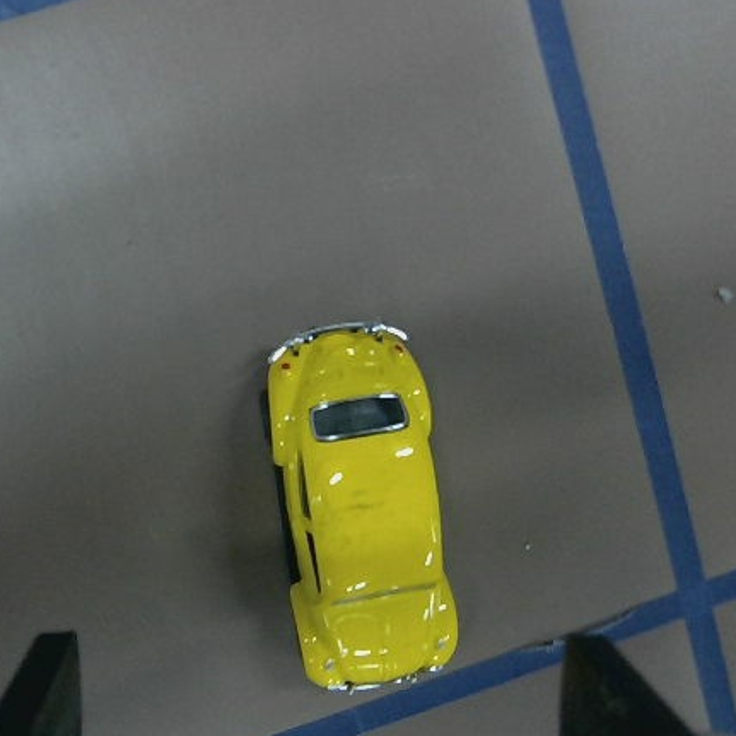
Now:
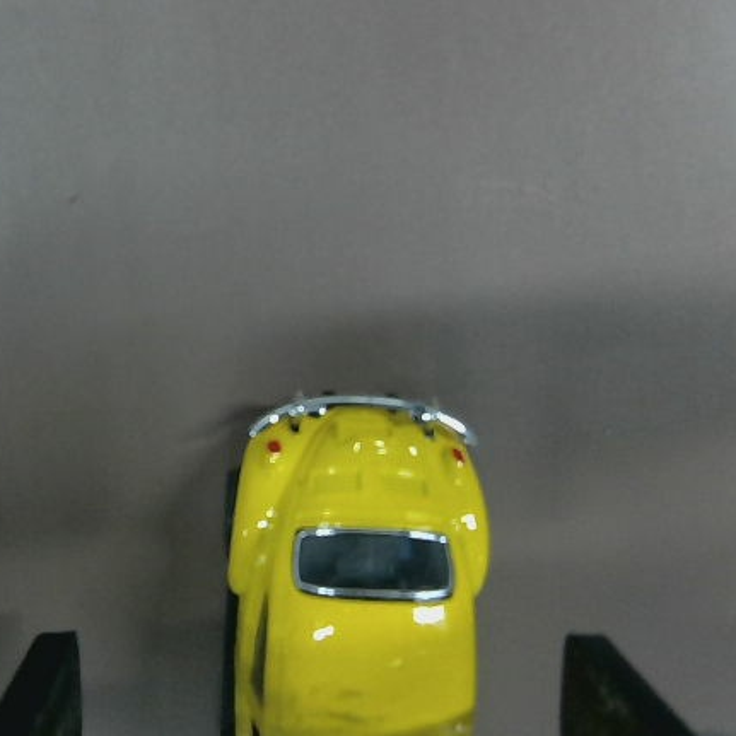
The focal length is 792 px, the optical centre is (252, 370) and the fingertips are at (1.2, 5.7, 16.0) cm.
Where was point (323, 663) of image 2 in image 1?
[340, 479]
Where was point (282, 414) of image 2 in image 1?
[287, 345]
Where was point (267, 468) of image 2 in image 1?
[284, 380]
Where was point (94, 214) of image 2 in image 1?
[143, 242]
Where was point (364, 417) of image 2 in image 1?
[337, 337]
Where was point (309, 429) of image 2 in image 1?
[305, 351]
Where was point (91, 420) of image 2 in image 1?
[164, 379]
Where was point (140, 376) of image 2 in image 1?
[190, 344]
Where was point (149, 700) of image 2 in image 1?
[237, 555]
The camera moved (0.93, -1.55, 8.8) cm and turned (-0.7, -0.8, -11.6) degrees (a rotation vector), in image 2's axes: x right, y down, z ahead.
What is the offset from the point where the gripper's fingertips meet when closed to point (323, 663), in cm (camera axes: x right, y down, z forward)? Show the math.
Same point in image 1: (340, 479)
Lens distortion: small
With the camera's turn undone = (340, 479) rotated by (0.7, 0.8, 11.6) degrees = (328, 486)
Shift in y = 486 - 663 = -177 px
Pixels from centre = 486 - 370 = 116 px
Depth = (focal length * move down - pixels from centre * move ahead) / shift = (792 * (-1.55) - 116 * 8.8) / (-177) = (-1227.6 - 1020.8) / (-177) = -2248.4 / (-177) = 12.7 cm
Right of the camera = (x - centre x) * depth / focal length = (323 - 252) * 12.7 / 792 = 1.1 cm
Down from the camera = (y - centre y) * depth / focal length = (663 - 370) * 12.7 / 792 = 4.7 cm
From the fingertips = (right, down, depth) - fingertips = (1.1, 4.7, 12.7) - (1.2, 5.7, 16.0) = (-0.1, -1.0, -3.3) cm
Between the fingers? maybe
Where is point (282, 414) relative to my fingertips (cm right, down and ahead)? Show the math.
Same point in image 1: (287, 345)
Lens distortion: small
With the camera's turn undone = (287, 345) rotated by (0.7, 0.8, 11.6) degrees = (303, 344)
Shift in y = 344 - 414 = -70 px
Pixels from centre = 344 - 370 = -26 px
Depth = (focal length * move down - pixels from centre * move ahead) / shift = (792 * (-1.55) - (-26) * 8.8) / (-70) = (-1227.6 - (-228.8)) / (-70) = -998.8 / (-70) = 14.3 cm
Right of the camera = (x - centre x) * depth / focal length = (282 - 252) * 14.3 / 792 = 0.5 cm
Down from the camera = (y - centre y) * depth / focal length = (414 - 370) * 14.3 / 792 = 0.8 cm
From the fingertips = (right, down, depth) - fingertips = (0.5, 0.8, 14.3) - (1.2, 5.7, 16.0) = (-0.7, -4.9, -1.7) cm
Between the fingers? no
